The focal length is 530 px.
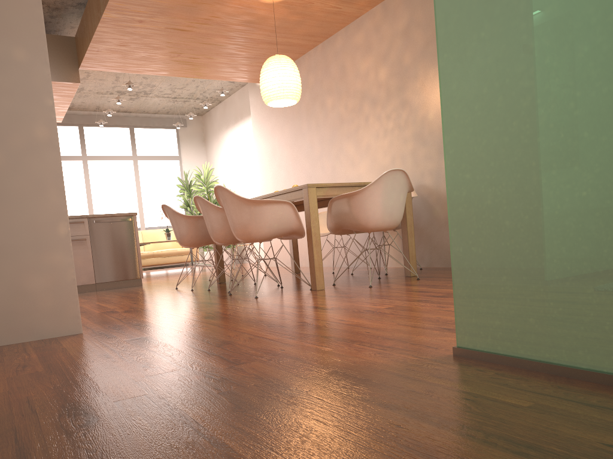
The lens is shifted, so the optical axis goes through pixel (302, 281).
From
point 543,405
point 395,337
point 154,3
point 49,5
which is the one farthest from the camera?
point 49,5

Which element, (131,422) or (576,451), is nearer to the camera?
(576,451)

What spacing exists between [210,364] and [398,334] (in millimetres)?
741

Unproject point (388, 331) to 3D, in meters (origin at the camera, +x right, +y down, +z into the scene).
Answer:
(0.35, 0.21, 2.14)

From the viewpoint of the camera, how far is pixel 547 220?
1.34m

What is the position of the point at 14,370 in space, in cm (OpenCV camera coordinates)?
(-111, 35, 203)

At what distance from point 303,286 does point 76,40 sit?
4654 millimetres

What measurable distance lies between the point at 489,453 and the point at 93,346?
1954mm

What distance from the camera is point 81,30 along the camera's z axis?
6249 millimetres

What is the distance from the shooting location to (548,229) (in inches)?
52.8

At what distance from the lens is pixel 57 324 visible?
2807 mm

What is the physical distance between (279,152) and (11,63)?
5280 mm

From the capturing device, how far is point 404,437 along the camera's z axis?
1044 mm

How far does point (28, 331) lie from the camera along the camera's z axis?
2.74m

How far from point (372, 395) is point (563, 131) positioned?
0.80 m

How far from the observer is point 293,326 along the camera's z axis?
8.14ft

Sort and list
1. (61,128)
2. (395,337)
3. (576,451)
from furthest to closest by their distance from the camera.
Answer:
(61,128) → (395,337) → (576,451)

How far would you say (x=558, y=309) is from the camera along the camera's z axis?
1.34 m

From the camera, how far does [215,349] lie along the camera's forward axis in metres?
2.10

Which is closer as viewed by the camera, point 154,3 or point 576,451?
point 576,451

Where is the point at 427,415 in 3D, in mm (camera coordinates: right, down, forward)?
(273, 294, 1155)

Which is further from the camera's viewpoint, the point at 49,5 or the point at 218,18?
the point at 49,5

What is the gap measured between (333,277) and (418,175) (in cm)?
136
